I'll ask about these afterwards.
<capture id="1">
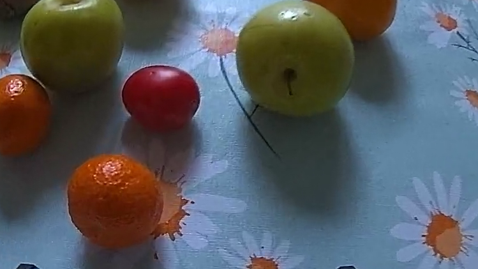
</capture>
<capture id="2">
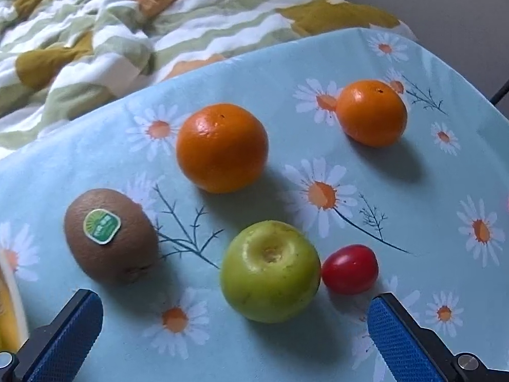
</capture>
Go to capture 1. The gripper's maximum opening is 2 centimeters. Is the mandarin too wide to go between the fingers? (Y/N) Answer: Y.
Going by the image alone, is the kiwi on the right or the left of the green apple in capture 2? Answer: left
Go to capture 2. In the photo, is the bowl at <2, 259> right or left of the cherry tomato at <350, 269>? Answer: left
